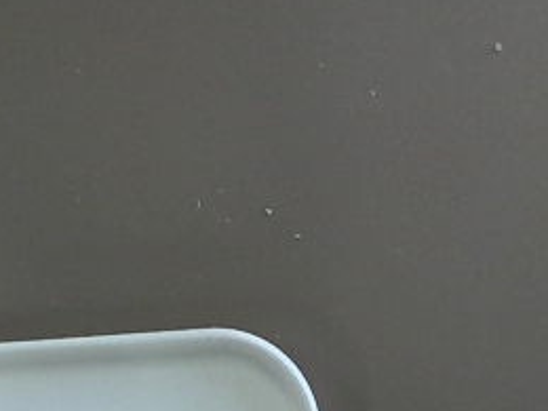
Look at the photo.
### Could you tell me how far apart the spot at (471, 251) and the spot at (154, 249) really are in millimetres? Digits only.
110

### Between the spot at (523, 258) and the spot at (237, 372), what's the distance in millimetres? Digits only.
106

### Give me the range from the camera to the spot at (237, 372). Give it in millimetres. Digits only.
340

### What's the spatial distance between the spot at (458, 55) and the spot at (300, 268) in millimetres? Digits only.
91

